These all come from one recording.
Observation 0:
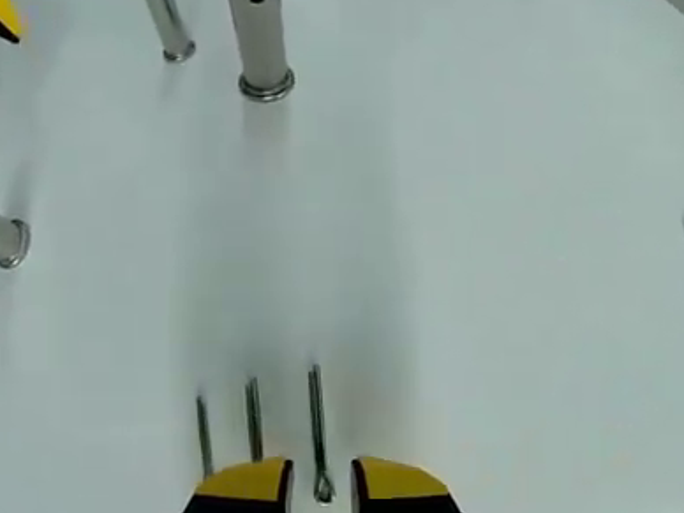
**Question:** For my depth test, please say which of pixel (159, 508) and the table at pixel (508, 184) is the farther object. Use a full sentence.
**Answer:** Of pixel (159, 508) and the table at pixel (508, 184), the one sitting further away is the table at pixel (508, 184).

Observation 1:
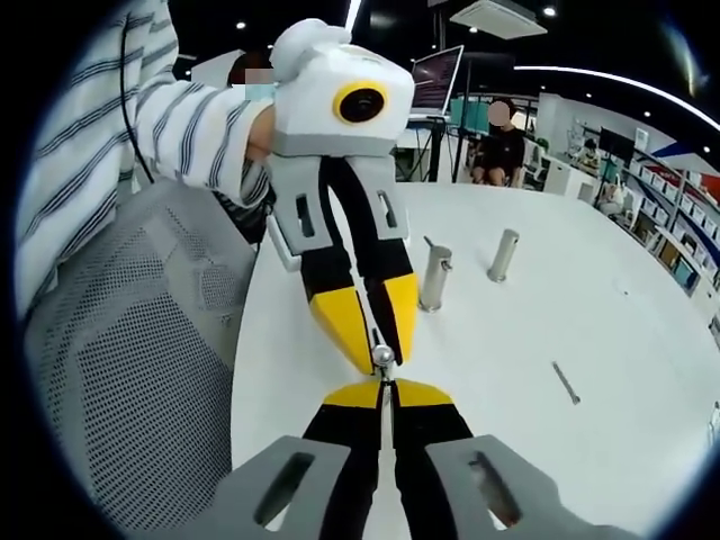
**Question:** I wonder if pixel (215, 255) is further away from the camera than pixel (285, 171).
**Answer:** Yes

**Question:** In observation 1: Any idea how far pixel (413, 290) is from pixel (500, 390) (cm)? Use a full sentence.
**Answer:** The straight-line distance between pixel (413, 290) and pixel (500, 390) is 12.2 centimetres.

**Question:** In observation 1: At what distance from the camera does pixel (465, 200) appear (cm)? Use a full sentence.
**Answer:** The range from the camera to pixel (465, 200) is 48.0 centimetres.

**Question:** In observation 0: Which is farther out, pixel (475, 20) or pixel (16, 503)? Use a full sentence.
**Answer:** Between pixel (16, 503) and pixel (475, 20), the one that lies farther from the camera is pixel (475, 20).

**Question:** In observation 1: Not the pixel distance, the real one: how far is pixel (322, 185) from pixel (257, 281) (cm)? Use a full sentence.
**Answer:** Going straight from pixel (322, 185) to pixel (257, 281) covers 17.7 centimetres.

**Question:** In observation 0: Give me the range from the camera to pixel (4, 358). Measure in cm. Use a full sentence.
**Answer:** The camera sees pixel (4, 358) at a depth of 11.5 centimetres.

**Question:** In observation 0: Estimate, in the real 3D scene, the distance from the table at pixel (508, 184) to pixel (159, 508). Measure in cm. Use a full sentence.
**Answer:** Measured in 3D, the distance from the table at pixel (508, 184) to pixel (159, 508) is 20.6 centimetres.

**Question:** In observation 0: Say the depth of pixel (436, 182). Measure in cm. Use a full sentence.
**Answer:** In camera coordinates, pixel (436, 182) has a depth of 15.7 centimetres.

